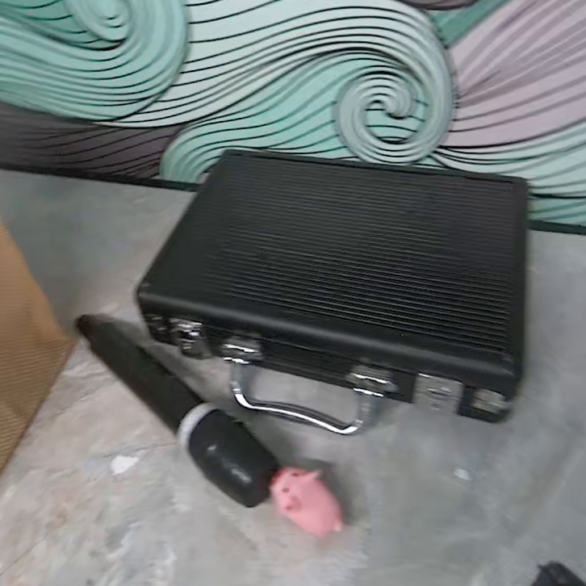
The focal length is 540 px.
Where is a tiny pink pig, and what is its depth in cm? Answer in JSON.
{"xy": [302, 496], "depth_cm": 35.3}
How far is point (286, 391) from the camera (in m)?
0.443
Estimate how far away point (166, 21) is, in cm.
55.2
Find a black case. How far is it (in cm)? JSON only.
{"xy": [339, 263], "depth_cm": 44.4}
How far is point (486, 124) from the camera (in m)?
0.509
